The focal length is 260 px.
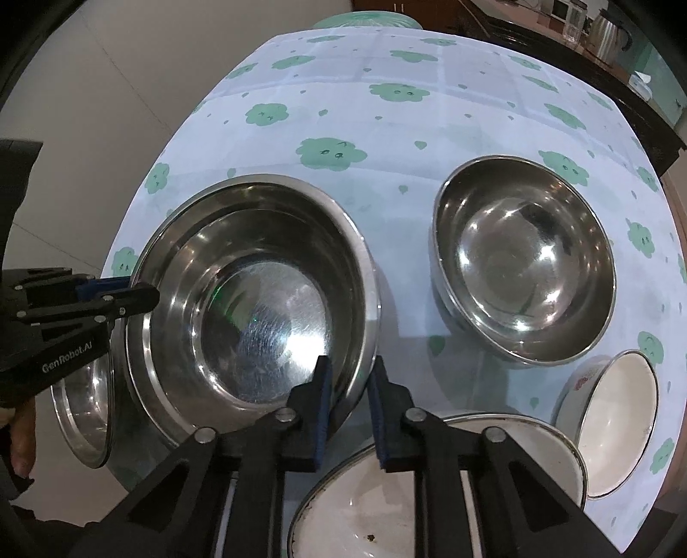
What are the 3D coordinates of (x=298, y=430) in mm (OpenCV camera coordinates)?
(-15, 42, 73)

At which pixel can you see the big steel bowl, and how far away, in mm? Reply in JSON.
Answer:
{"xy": [253, 309], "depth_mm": 181}

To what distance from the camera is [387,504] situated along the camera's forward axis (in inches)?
5.08

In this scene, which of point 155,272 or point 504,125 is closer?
point 155,272

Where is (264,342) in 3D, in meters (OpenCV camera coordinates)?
(-0.056, 0.032, 0.173)

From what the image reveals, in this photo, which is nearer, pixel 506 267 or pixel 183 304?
pixel 506 267

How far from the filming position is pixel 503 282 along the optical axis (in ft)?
0.444

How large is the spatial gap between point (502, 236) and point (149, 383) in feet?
0.834

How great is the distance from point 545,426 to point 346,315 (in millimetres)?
124

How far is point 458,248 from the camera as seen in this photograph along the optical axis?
0.135 metres

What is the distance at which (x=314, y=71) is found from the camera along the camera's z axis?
0.268 metres

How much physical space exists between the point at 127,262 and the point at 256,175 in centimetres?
21.3

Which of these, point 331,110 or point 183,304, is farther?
point 331,110

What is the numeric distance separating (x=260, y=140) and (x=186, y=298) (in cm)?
18.0

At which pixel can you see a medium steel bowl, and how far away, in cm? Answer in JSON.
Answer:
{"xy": [524, 266], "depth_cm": 13.5}

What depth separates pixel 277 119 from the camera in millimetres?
242

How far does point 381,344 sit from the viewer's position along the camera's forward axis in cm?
16.8

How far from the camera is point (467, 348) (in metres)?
0.158

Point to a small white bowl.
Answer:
(614,420)

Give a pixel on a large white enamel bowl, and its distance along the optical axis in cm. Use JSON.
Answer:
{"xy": [372, 501], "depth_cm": 13.0}

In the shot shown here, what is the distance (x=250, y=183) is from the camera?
0.148 metres
